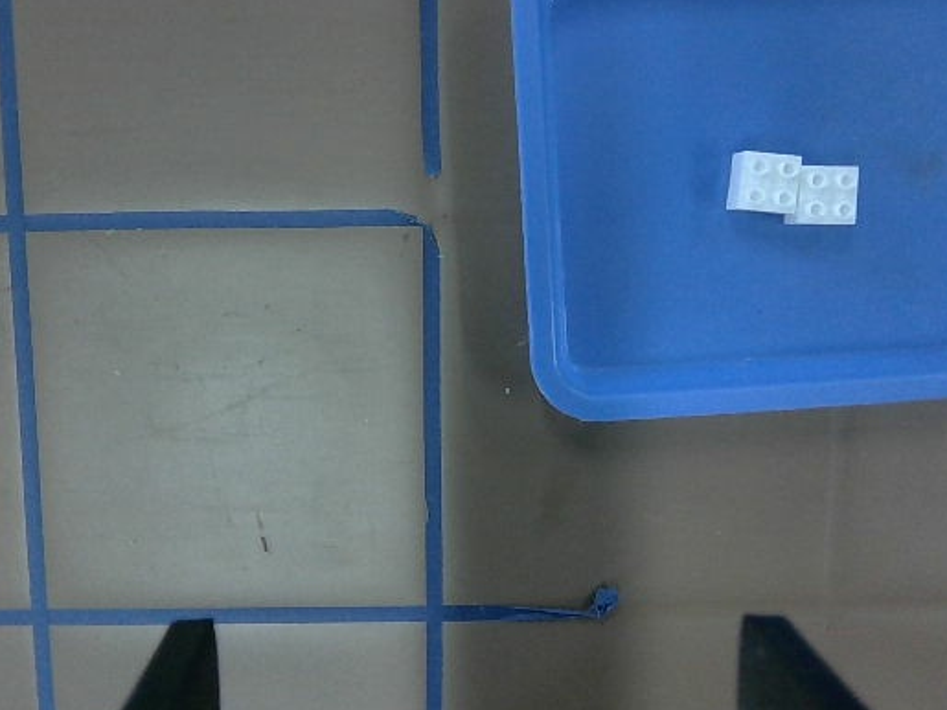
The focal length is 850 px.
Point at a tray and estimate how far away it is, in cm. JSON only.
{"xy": [830, 35], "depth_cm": 48.1}
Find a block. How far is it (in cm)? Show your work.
Location: (765, 179)
Edge pixels: (730, 179), (796, 185)
Size in pixels = √((796 − 730)² + (185 − 179)²) = 66 px
Physical size ≈ 3.6 cm
Distance = focal length × physical size ÷ size in pixels = 850 × 3.6 ÷ 66 = 46.4 cm
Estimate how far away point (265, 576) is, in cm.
51.8
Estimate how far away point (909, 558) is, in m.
0.515
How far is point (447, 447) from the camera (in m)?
0.509
